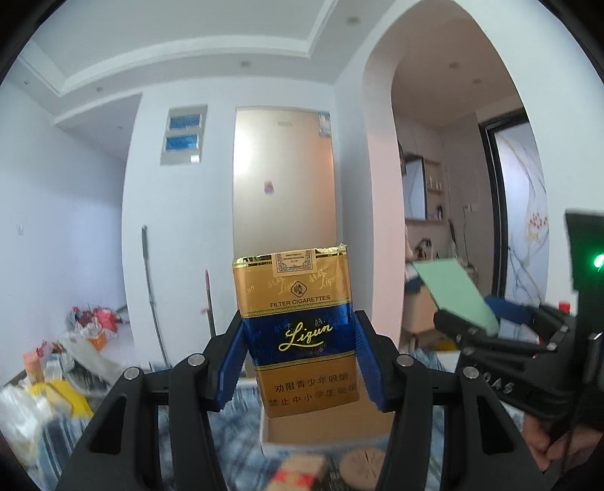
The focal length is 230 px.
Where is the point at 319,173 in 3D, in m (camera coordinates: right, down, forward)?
(0.091, -0.424, 1.158)

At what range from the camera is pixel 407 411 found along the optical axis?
0.173ft

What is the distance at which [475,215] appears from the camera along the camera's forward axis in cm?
167.9

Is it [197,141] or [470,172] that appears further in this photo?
[470,172]

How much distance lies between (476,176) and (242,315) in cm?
235.1

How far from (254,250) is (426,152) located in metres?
1.938

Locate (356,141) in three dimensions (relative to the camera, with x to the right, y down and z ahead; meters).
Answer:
(0.374, -0.785, 1.436)

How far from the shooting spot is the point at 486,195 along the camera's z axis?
153.2cm

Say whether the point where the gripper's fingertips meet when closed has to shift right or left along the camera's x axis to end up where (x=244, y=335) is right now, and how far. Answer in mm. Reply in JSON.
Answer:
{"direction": "left", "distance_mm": 27}

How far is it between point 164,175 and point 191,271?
0.749 metres

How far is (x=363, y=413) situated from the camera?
349 millimetres

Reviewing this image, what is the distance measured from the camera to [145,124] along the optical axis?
1.335 m

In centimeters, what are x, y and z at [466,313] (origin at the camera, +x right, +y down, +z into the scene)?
(14.4, 5.1, 16.1)

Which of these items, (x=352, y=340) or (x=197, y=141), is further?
(x=197, y=141)

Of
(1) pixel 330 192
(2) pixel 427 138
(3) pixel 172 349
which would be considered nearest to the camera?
(1) pixel 330 192

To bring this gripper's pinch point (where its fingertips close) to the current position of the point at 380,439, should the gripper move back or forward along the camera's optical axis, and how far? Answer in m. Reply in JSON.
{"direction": "forward", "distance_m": 0.121}

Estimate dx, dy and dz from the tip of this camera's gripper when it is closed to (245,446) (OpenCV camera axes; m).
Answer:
(-0.090, 0.271, 0.139)

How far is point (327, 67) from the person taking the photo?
1441mm

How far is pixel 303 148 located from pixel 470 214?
5.558 feet

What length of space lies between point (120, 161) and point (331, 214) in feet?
11.872

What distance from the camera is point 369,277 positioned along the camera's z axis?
1.392 metres

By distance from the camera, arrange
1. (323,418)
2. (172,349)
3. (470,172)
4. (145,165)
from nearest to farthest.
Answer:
(323,418), (145,165), (172,349), (470,172)

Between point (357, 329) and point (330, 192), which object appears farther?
point (330, 192)

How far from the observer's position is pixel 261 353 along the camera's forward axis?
0.103 metres

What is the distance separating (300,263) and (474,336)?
0.120 metres

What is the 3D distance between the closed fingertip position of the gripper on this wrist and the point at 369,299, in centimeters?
135.0

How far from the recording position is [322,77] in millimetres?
1580
